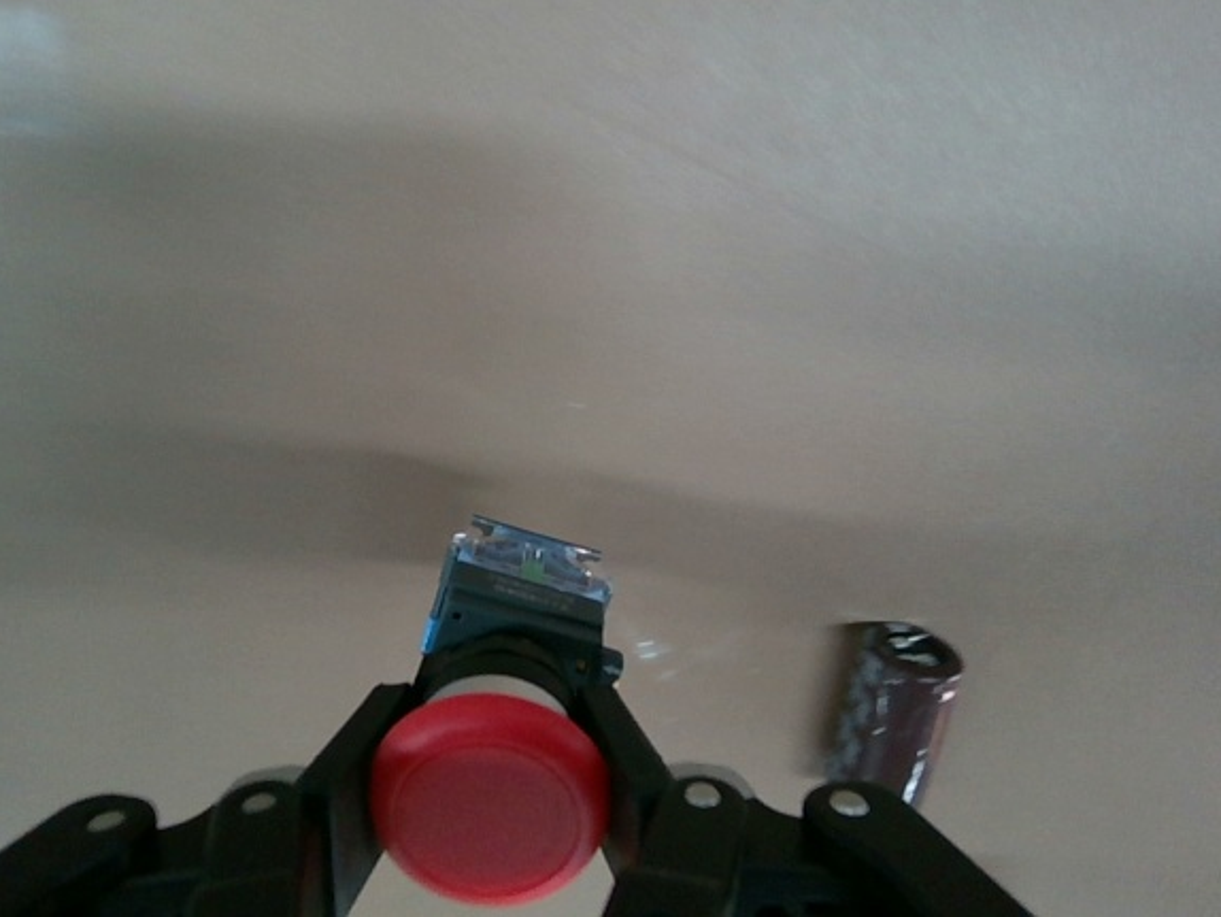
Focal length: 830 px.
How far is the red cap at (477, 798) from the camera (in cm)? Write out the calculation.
True size: about 3.6 cm
Endpoints: (373, 798), (607, 798)
Size in the image = 607 - 373 = 234 px
Depth = focal length * true size / size in the image = 830 * 3.6 / 234 = 12.8 cm
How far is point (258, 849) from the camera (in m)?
0.10
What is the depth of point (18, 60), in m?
0.21
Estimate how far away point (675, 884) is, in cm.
9.0
